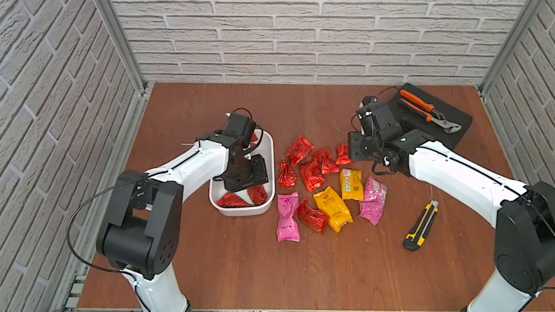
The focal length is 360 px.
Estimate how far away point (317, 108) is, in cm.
118.2
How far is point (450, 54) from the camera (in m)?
1.175
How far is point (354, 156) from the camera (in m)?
0.826
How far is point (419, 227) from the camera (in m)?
0.908
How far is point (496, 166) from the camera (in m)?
1.043
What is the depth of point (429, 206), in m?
0.948
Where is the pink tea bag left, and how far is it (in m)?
(288, 224), 0.874 m
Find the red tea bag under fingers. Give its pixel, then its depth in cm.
(323, 156), 102.1 cm
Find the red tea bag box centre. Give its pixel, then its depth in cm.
(311, 172), 98.7 cm
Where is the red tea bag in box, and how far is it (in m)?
(300, 149), 1.036 m
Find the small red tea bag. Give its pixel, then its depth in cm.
(318, 221), 89.2 cm
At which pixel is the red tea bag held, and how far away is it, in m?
(286, 178), 0.981 m
